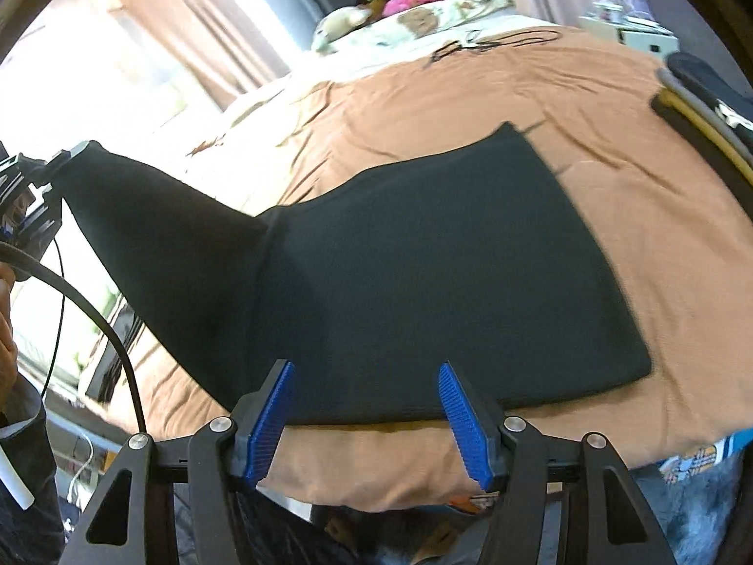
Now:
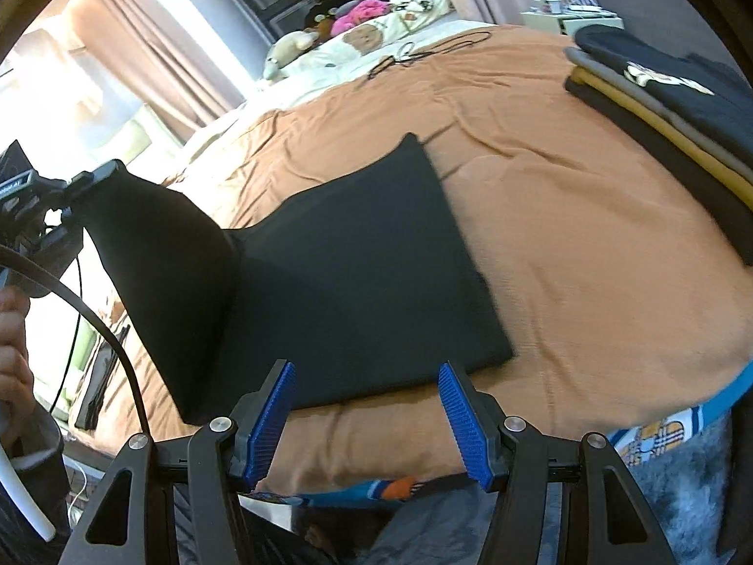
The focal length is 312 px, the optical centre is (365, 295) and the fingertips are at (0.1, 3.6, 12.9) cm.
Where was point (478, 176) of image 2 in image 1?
[587, 181]
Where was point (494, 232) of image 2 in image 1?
[611, 244]
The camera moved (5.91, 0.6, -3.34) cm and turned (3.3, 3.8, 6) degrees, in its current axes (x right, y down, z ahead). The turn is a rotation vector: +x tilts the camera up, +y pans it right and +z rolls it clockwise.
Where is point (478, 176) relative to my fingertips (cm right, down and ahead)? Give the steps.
Match in image 1: (587, 181)
Lens distortion: too large to triangulate
Estimated depth ≈ 24.9 cm
Right of the camera ≈ 10.0 cm
Down from the camera ≈ -10.6 cm
From the fingertips = (right, down, depth) − fingertips = (10.0, -10.6, 24.9) − (0.1, 3.6, 12.9) = (9.9, -14.2, 12.0) cm
Between the fingers? no
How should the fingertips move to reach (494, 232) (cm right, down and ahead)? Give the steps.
Match in image 1: (611, 244)
Lens distortion: too large to triangulate
Estimated depth ≈ 20.7 cm
Right of the camera ≈ 9.2 cm
Down from the camera ≈ -4.6 cm
From the fingertips = (right, down, depth) − fingertips = (9.2, -4.6, 20.7) − (0.1, 3.6, 12.9) = (9.1, -8.2, 7.8) cm
Between the fingers? no
